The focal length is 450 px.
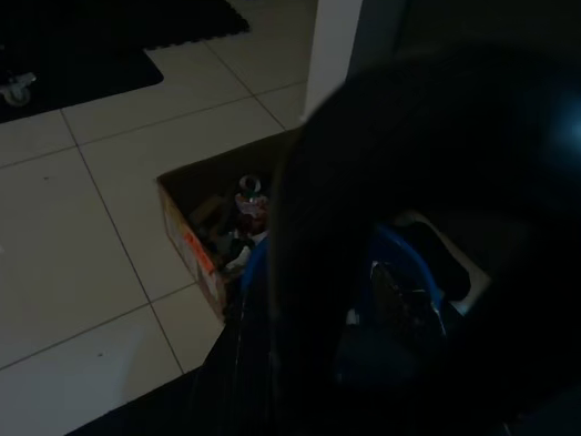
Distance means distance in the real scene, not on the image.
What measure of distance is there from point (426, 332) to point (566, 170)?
0.177ft

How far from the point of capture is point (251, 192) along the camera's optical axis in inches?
39.11

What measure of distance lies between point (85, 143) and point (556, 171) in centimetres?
128.2

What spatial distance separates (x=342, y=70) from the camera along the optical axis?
0.969 metres

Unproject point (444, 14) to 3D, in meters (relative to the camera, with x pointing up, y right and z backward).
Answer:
(0.382, 0.289, -0.841)

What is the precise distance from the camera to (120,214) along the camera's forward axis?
104.6cm

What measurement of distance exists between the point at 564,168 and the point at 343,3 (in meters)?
0.928

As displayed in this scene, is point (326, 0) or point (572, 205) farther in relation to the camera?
point (326, 0)

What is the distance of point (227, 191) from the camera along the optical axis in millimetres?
1006

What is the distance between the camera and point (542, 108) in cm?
6.4

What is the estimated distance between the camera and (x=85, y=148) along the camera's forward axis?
3.876 feet

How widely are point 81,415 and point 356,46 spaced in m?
0.859

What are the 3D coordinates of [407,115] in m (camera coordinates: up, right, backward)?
(0.017, 0.019, -0.074)

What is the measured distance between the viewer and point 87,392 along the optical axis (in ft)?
2.593

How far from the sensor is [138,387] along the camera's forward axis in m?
0.802

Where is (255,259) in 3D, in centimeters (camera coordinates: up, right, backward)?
(-6.1, -5.1, -66.0)

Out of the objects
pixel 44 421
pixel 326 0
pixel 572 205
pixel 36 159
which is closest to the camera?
pixel 572 205

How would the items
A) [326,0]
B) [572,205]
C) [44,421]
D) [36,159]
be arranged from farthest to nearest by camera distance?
[36,159], [326,0], [44,421], [572,205]

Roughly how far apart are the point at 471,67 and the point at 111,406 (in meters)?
0.858

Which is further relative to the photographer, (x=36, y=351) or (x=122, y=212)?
(x=122, y=212)

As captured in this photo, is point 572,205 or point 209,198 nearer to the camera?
point 572,205

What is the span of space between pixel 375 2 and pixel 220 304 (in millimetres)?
648

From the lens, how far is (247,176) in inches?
39.56
